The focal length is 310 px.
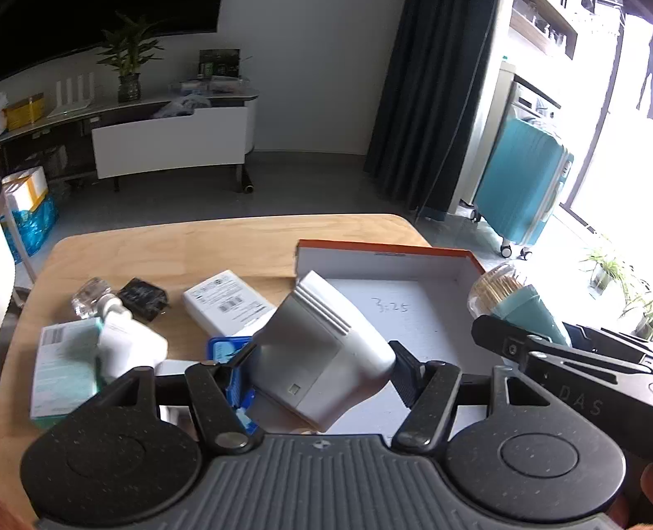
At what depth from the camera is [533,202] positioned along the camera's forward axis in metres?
1.075

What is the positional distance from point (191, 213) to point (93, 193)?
0.593m

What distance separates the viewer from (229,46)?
1.096 metres

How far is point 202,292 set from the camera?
0.888 ft

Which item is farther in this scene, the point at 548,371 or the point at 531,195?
the point at 531,195

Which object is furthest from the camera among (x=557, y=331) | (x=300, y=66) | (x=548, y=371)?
(x=300, y=66)

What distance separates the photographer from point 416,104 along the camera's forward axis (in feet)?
3.872

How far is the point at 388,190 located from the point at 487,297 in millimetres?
1342

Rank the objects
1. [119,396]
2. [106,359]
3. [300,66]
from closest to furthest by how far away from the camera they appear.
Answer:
[119,396] < [106,359] < [300,66]

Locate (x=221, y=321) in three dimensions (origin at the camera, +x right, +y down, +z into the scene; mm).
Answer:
(-89, 47, 248)

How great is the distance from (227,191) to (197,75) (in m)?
0.590

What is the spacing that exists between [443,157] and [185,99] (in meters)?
0.984

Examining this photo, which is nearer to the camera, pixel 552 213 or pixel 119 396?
pixel 119 396

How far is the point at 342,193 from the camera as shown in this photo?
4.650 ft

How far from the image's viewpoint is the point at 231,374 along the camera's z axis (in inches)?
3.81

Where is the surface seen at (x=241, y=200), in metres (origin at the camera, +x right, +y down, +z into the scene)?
(-0.351, -0.268, 1.227)

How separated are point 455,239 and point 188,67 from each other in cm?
144.3

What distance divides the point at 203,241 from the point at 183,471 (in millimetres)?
360

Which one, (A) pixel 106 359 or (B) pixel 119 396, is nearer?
(B) pixel 119 396

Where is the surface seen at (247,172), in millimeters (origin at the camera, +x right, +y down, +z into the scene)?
(-381, -448, 1412)

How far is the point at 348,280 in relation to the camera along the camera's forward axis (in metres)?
0.348

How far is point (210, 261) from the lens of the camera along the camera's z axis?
34.7cm

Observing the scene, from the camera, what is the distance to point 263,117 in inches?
54.78
